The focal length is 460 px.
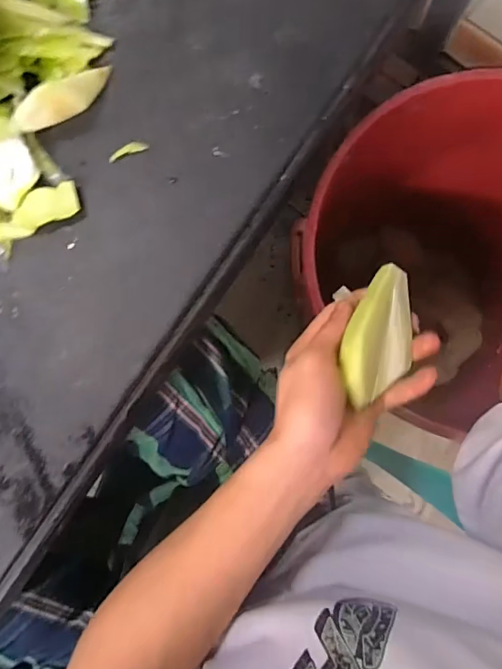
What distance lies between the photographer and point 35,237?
0.337 m

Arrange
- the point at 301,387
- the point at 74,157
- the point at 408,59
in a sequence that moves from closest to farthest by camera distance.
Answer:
the point at 301,387 < the point at 74,157 < the point at 408,59

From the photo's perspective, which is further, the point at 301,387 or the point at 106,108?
the point at 106,108

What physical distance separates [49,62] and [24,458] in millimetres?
293

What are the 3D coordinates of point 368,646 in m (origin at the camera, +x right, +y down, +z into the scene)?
(0.064, 0.170, 0.249)

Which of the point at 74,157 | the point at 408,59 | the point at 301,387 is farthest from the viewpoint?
the point at 408,59

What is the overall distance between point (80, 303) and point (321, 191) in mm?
325

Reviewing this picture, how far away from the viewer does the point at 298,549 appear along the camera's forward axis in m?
0.408

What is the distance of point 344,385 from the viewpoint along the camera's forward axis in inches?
12.36

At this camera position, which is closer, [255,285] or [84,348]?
[84,348]

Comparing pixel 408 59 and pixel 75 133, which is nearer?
pixel 75 133

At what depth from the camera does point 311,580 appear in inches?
15.27

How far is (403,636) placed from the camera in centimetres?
24.1

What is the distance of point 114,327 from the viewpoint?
329 mm

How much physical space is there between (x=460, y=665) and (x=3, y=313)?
347 mm

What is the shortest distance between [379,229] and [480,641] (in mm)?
865

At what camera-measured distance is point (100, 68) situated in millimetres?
346

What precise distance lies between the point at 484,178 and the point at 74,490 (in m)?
0.749

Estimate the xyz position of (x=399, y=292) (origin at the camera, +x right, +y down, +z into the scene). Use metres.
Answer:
(0.108, -0.031, 0.332)

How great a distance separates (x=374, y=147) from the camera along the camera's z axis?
2.715 ft

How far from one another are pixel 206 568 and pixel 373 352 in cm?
18.9

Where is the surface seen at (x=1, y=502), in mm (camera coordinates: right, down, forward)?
(-175, 118, 322)

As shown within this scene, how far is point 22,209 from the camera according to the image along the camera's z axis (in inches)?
13.18
